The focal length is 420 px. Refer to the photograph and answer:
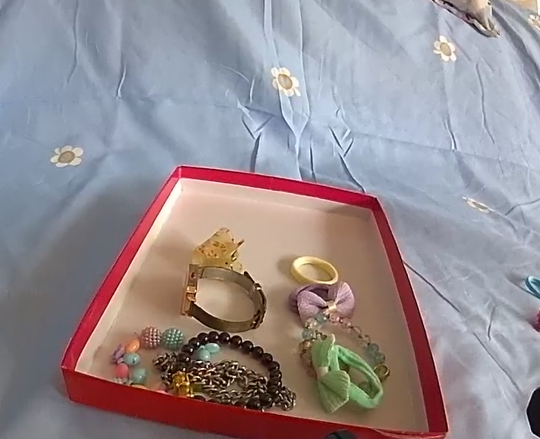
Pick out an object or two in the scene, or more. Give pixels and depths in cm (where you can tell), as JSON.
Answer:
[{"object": "blue bed", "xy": [24, 245], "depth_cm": 35.3}, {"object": "gold watch", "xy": [223, 300], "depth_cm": 29.1}, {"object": "yellow ring", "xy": [313, 271]}, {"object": "green tie", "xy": [346, 383]}, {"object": "black bracelet", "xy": [234, 373]}, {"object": "red tray", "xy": [408, 300], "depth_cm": 29.8}]

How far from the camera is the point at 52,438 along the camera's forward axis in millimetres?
177

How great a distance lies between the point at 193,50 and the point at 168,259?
377 mm

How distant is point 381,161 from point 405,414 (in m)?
0.436

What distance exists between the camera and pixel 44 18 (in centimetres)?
55.3

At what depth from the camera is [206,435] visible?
0.643ft

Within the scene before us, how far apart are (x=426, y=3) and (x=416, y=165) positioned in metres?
0.318

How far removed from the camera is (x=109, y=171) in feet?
1.664

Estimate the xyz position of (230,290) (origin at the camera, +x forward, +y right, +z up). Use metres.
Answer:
(0.303, -0.029, -0.051)

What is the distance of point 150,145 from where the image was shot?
1.837 feet

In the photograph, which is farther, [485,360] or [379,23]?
[379,23]

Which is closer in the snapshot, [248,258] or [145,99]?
[248,258]

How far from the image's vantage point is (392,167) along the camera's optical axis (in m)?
0.601

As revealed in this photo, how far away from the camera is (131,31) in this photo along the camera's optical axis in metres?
0.568

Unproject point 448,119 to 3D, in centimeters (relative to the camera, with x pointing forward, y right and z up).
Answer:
(64.8, 30.5, 17.5)

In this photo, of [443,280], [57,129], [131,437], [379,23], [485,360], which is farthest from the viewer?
[379,23]

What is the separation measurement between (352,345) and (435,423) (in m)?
0.083

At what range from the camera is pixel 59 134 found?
0.555 meters
